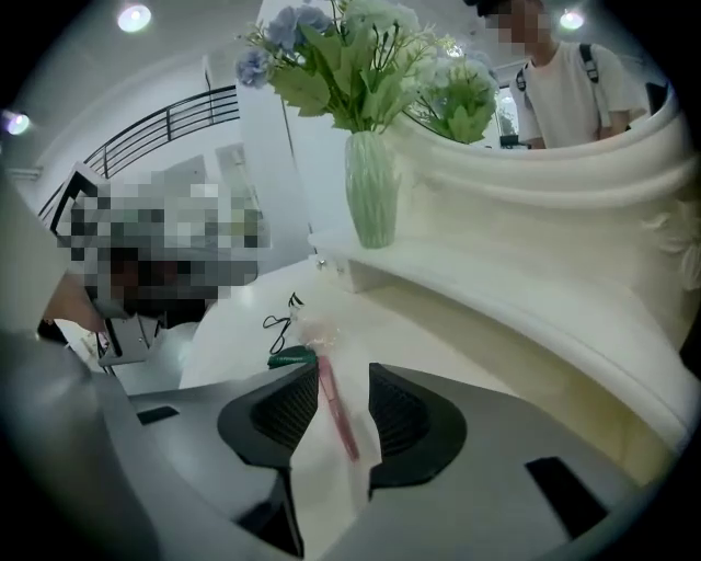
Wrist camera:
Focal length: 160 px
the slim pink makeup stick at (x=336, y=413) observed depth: 11.6 centimeters.
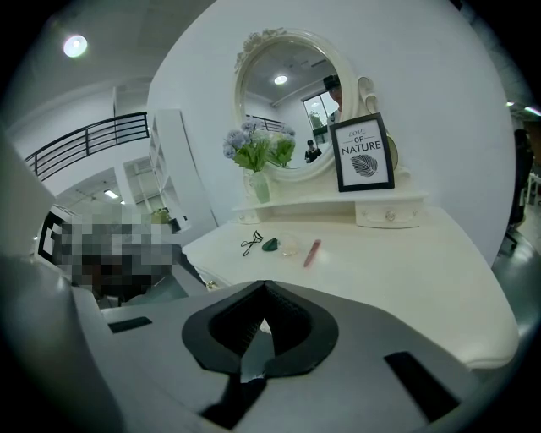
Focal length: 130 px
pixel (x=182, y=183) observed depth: 96.7 centimeters.
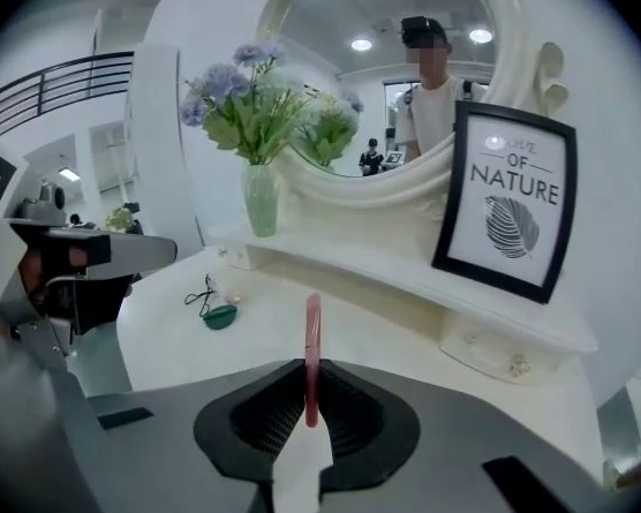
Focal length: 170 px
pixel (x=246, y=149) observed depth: 25.6 centimeters.
